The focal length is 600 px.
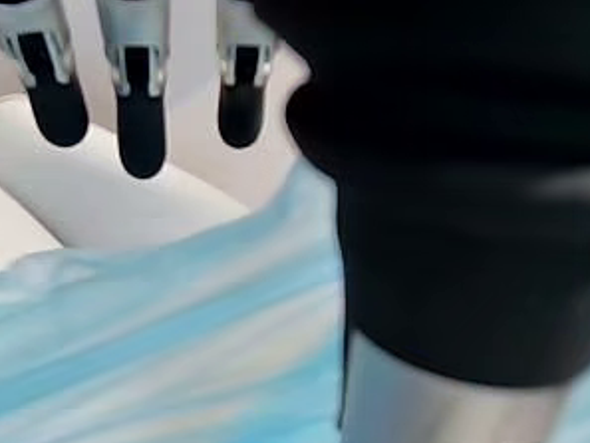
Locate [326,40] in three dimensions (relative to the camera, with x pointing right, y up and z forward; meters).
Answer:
(0.003, 0.015, 0.054)

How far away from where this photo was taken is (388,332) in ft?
0.202

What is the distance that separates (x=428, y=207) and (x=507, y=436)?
29 millimetres

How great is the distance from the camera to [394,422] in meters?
0.066

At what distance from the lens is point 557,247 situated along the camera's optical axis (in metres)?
0.053

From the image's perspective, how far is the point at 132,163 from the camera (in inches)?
7.57

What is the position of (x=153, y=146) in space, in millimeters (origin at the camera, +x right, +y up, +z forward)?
(-45, 24, 189)

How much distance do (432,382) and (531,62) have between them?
3.1 cm

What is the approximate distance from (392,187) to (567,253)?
15 mm

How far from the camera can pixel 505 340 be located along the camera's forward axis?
0.190 feet

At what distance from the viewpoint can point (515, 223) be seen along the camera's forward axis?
0.170ft

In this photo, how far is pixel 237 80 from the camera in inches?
6.95

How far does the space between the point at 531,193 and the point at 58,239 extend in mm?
920

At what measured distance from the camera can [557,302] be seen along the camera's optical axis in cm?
5.6

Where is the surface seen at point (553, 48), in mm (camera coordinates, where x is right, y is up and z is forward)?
(18, 12, 48)

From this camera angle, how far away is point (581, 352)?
2.38 inches

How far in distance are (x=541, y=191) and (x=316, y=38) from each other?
0.022m
